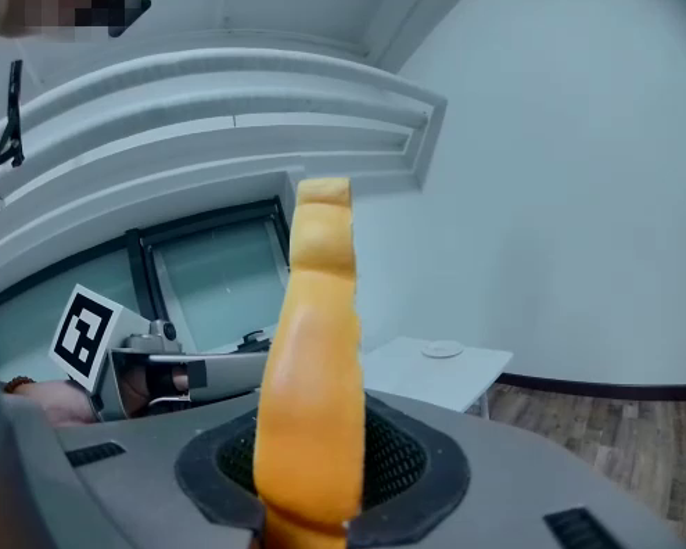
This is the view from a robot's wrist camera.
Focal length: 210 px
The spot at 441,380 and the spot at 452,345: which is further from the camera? The more distant is the spot at 452,345.
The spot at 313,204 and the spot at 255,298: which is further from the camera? The more distant is the spot at 255,298.
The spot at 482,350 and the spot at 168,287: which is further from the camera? The more distant is the spot at 168,287.
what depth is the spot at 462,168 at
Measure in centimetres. About 119.2 centimetres.
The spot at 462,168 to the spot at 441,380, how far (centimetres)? I get 126.1 centimetres.
